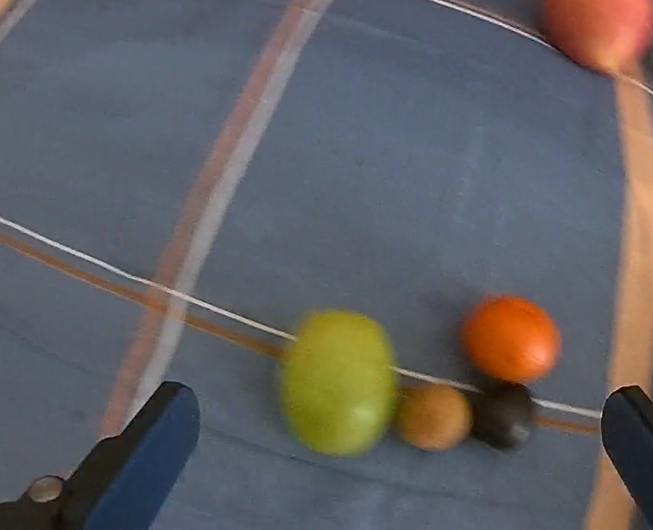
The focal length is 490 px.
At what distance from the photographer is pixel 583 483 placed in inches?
6.85

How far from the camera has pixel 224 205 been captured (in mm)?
207

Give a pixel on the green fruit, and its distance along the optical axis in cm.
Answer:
[338, 383], 15.4 cm

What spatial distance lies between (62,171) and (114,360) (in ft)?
0.314

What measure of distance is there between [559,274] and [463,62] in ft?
0.428

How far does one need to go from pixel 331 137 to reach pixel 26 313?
6.38 inches

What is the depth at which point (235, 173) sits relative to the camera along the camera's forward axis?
0.213 meters

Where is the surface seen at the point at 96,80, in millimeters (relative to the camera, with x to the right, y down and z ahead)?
(-127, -95, 226)

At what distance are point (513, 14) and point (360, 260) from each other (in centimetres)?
20.7

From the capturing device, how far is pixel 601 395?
0.188 m

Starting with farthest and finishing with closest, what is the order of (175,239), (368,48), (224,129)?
(368,48), (224,129), (175,239)

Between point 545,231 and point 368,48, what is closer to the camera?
point 545,231

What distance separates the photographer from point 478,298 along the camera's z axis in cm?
20.0

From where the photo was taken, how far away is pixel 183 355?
183mm

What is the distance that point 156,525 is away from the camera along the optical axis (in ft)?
0.521

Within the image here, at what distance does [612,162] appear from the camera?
228 millimetres

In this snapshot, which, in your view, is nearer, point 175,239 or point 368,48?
point 175,239

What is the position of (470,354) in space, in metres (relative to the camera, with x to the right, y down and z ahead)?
(0.055, 0.035, 0.180)
